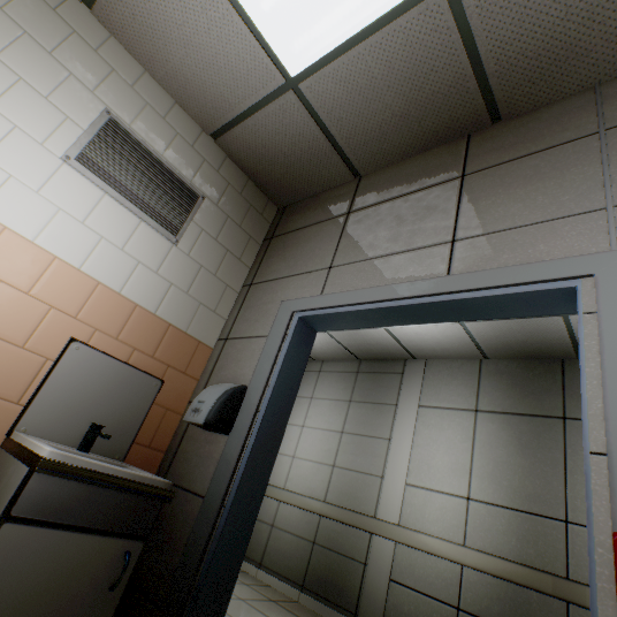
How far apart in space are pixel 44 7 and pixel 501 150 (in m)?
2.72

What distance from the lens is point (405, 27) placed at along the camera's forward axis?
187 cm

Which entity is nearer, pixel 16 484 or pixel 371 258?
pixel 16 484

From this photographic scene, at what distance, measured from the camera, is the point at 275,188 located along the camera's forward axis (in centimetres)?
318

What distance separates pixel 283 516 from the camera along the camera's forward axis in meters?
5.40

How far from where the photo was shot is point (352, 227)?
8.16ft

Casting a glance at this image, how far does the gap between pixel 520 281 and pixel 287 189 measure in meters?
2.17

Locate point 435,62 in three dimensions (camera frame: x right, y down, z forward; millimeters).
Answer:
(693, -1332, 1962)

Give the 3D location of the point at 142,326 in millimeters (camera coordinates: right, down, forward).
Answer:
(-1058, 113, 2411)

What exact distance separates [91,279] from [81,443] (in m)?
0.91

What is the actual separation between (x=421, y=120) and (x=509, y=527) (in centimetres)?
391

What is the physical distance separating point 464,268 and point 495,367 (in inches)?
135

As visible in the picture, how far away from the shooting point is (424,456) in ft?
15.0

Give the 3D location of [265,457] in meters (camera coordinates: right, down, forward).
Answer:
(-0.23, 0.82, 2.04)

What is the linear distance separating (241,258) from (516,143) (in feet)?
6.76

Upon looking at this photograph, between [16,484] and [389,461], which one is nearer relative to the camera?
[16,484]

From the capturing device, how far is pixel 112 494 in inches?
65.4

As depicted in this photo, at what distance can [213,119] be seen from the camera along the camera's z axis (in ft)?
9.06

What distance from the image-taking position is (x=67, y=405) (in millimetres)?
2066

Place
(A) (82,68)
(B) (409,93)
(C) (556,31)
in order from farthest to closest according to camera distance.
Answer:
(A) (82,68)
(B) (409,93)
(C) (556,31)

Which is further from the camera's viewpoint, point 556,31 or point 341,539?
point 341,539

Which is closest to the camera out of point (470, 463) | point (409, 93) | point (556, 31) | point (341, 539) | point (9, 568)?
point (9, 568)

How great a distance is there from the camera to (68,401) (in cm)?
207
